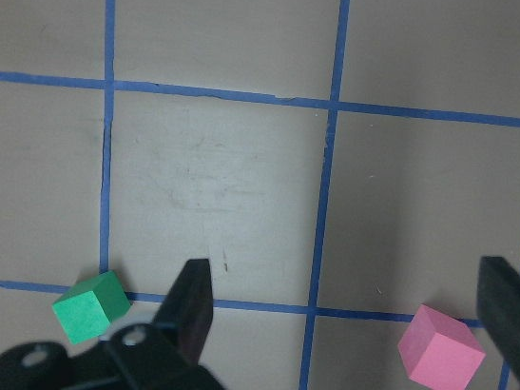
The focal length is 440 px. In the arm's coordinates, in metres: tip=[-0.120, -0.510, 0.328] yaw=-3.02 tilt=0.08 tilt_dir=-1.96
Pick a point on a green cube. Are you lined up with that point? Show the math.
Green cube: pixel (90, 306)
Where the gripper would land: (318, 154)
Gap right in the picture ≈ -0.235 m
Gap up in the picture ≈ -0.147 m
Picture right, in the arm's axes = (cos(yaw), sin(yaw)) = (cos(-3.02), sin(-3.02)) = (-0.993, -0.121)
Picture up, in the arm's axes = (-sin(yaw), cos(yaw)) = (0.121, -0.993)
Move = gap right × picture right + gap up × picture up = -0.235 × (-0.993, -0.121) + (-0.147) × (0.121, -0.993) = (0.216, 0.174) m
Goal = tip + move = (-0.120, -0.510) + (0.216, 0.174) = (0.096, -0.336) m
Distance to move = √(0.216² + 0.174²) = 0.277 m
Lined up (within 0.02 m)? 0.277 ≥ 0.02, so no
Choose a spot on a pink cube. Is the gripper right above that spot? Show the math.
Pink cube: pixel (440, 349)
Where the gripper would land: (318, 154)
Gap right in the picture ≈ 0.124 m
Gap up in the picture ≈ -0.200 m
Picture right, in the arm's axes = (cos(yaw), sin(yaw)) = (cos(-3.02), sin(-3.02)) = (-0.993, -0.121)
Picture up, in the arm's axes = (-sin(yaw), cos(yaw)) = (0.121, -0.993)
Move = gap right × picture right + gap up × picture up = 0.124 × (-0.993, -0.121) + (-0.200) × (0.121, -0.993) = (-0.147, 0.184) m
Goal = tip + move = (-0.120, -0.510) + (-0.147, 0.184) = (-0.267, -0.326) m
Distance to move = √((-0.147)² + 0.184²) = 0.236 m
Lined up (within 0.02 m)? 0.236 ≥ 0.02, so no
